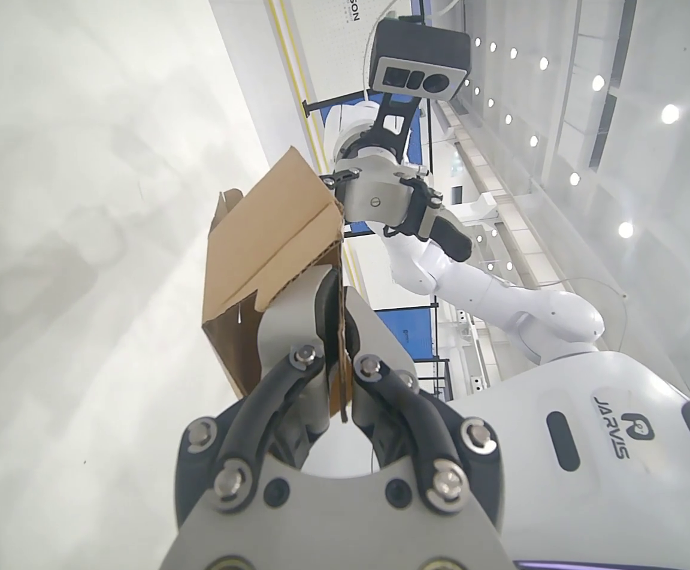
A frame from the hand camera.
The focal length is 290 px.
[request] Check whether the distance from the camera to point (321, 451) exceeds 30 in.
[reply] no
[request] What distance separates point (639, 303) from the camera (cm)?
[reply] 363.2 cm from the camera.
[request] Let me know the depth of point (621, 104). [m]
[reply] Looks like 3.487 m.
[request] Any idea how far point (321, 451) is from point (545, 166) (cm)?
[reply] Straight line: 625.0 cm.
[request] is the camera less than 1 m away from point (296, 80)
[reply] no
